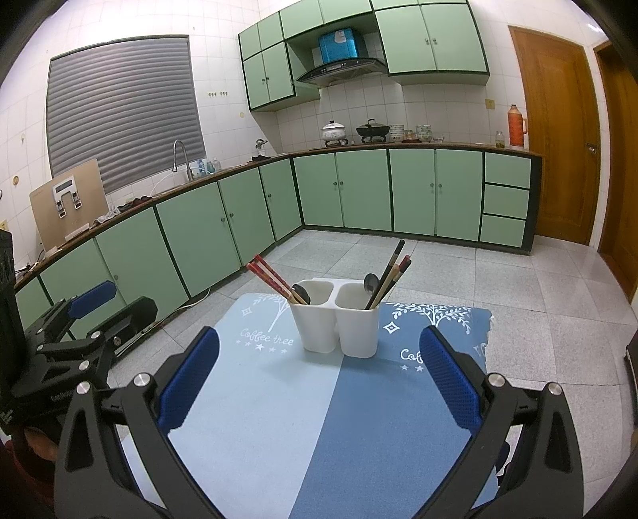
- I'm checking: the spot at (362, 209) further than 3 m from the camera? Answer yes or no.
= No
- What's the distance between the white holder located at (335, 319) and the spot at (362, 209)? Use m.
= 1.79
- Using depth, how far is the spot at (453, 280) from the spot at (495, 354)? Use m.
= 0.61
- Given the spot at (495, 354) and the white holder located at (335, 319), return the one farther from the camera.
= spot at (495, 354)
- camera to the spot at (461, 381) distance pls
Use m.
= 0.07
